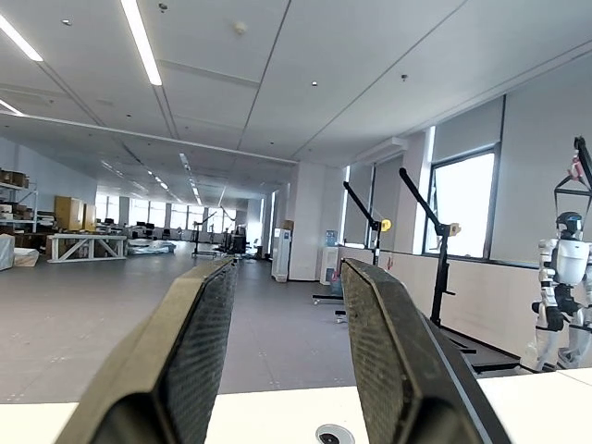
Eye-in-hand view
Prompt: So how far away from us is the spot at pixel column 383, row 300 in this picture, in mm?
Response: 68 millimeters

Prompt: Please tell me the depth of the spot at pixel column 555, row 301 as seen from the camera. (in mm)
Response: 1687 millimeters

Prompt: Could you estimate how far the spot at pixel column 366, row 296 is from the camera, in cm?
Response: 7.4 centimeters

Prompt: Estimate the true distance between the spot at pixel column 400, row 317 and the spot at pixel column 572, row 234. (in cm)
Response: 229.9 centimeters

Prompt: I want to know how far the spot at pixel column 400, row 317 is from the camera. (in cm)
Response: 6.4 centimeters

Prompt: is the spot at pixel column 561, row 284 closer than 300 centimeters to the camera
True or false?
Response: true

